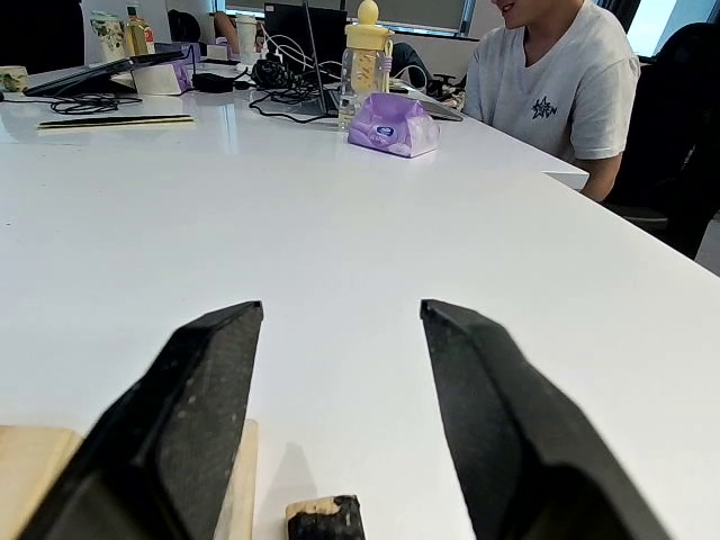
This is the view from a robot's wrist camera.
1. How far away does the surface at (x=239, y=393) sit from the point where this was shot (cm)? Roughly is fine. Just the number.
9
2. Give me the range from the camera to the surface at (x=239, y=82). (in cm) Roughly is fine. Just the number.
95
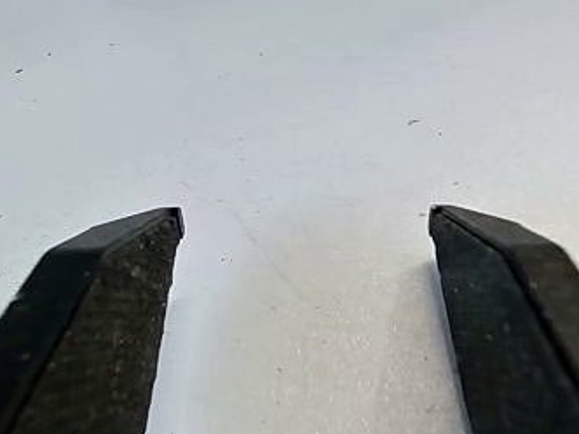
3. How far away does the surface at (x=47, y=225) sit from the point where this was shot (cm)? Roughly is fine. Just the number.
13
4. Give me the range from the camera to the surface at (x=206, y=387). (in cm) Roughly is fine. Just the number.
10
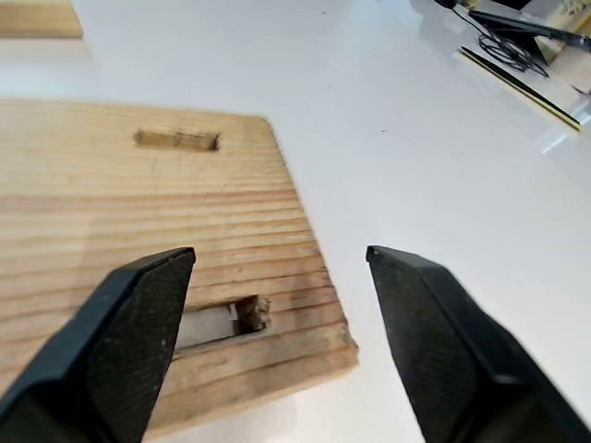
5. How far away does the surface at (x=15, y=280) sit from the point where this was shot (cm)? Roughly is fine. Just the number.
9
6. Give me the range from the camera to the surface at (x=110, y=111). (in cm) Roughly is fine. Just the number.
13
